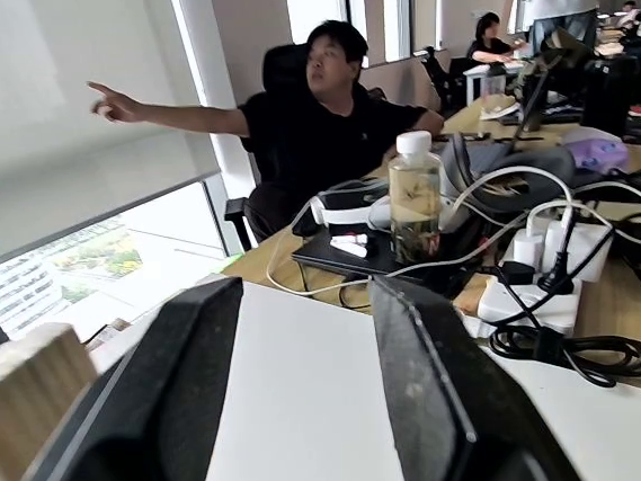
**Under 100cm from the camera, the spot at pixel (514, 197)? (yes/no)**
yes

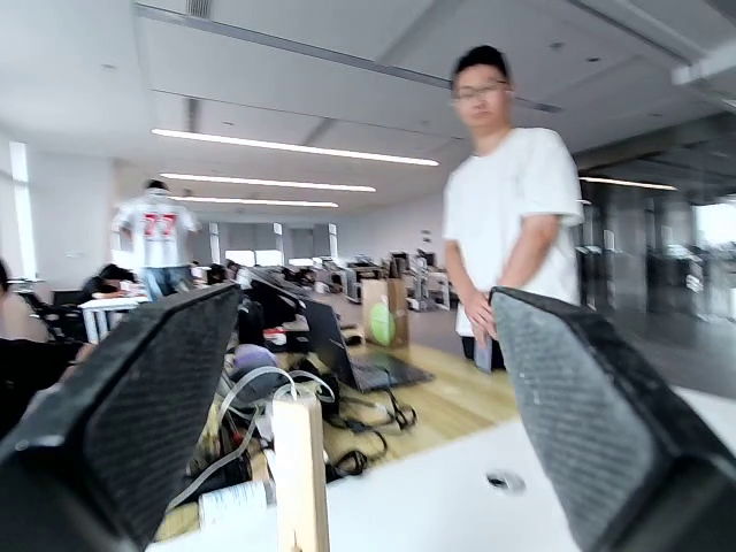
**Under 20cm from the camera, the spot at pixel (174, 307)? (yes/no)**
yes

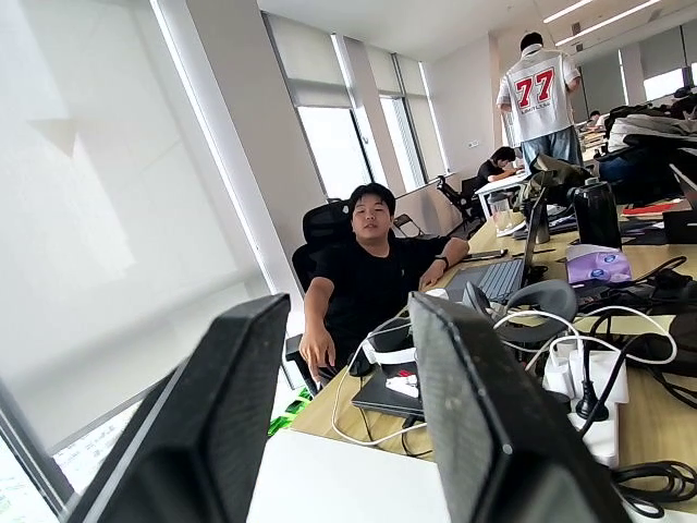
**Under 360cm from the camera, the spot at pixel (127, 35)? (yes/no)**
yes

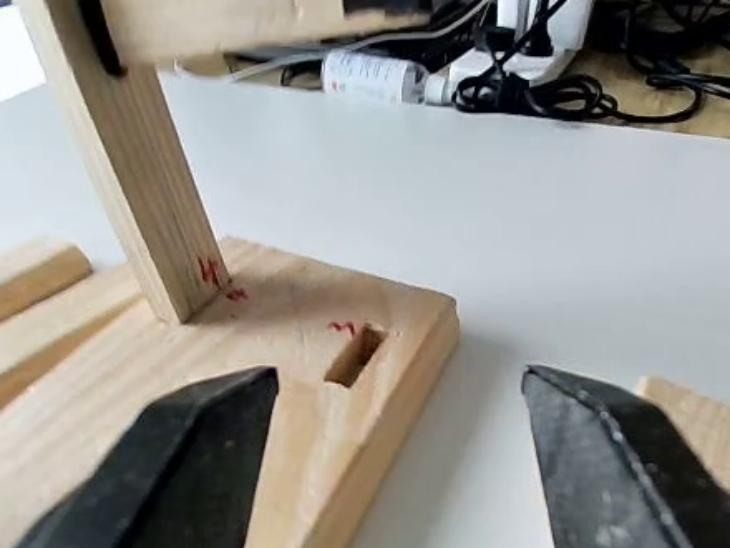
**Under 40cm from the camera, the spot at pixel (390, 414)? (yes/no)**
yes

